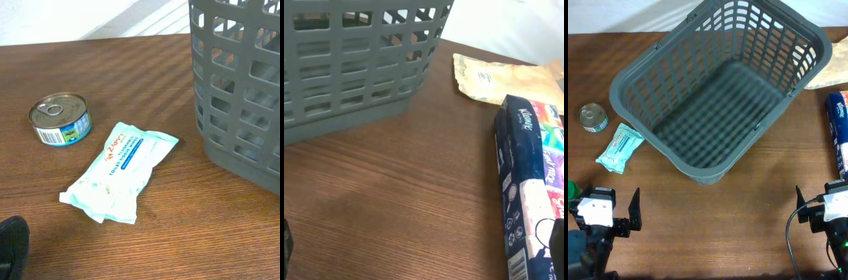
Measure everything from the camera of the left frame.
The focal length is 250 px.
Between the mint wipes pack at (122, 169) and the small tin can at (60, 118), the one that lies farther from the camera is the small tin can.
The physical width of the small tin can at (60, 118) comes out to 69 millimetres.
